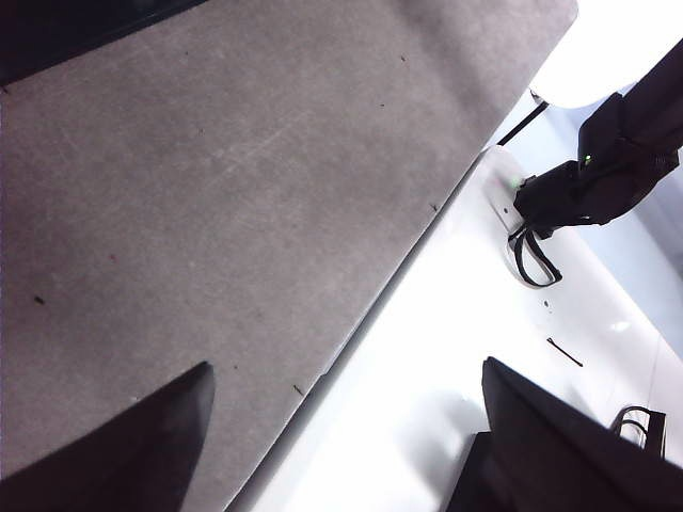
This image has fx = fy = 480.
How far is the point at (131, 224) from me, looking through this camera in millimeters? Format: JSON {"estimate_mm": 290}
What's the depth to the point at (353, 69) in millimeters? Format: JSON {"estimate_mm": 444}
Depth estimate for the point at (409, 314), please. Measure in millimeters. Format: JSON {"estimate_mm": 394}
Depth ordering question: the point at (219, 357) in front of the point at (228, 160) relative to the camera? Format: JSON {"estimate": true}
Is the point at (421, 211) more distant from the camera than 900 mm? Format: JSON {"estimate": false}
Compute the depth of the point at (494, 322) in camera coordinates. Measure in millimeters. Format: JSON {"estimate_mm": 449}
